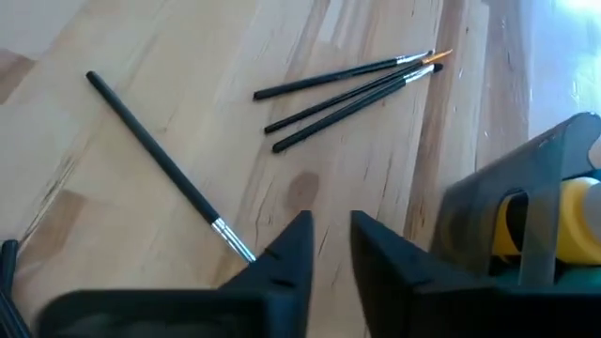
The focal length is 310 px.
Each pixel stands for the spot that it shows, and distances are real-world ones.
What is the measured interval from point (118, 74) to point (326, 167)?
0.413ft

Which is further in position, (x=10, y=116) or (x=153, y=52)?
(x=153, y=52)

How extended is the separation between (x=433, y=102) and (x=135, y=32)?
19.6 cm

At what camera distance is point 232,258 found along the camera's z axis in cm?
15.1

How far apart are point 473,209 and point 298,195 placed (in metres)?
0.09

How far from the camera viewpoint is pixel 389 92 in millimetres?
205

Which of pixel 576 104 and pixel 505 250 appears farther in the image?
pixel 576 104

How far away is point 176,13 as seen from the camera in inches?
7.29

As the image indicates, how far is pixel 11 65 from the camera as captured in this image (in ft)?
0.50

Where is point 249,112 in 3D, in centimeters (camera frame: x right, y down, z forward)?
(-3.4, -3.3, 17.8)

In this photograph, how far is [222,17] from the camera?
0.19 metres

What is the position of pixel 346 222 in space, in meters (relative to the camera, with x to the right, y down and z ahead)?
(0.023, 0.031, 0.172)

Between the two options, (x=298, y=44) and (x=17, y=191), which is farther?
(x=298, y=44)

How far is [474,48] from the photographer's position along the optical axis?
243 mm

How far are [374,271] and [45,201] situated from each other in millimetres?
151

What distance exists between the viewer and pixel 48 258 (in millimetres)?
132

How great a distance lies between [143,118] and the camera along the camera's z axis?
0.16 metres

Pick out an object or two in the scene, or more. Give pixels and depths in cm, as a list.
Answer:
- single brush (160, 160): 15.5 cm
